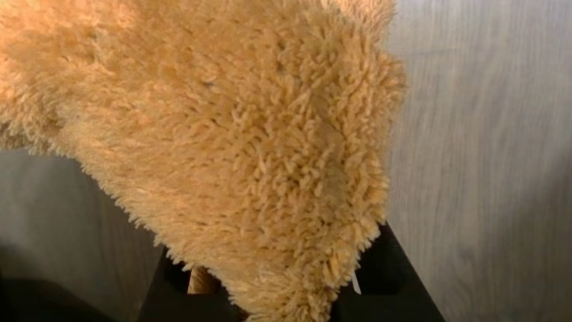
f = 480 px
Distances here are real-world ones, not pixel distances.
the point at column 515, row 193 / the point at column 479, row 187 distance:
3.7 cm
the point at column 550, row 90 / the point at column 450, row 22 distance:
11.3 cm
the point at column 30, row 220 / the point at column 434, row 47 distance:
44.2 cm
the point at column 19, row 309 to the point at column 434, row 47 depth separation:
9.3 cm
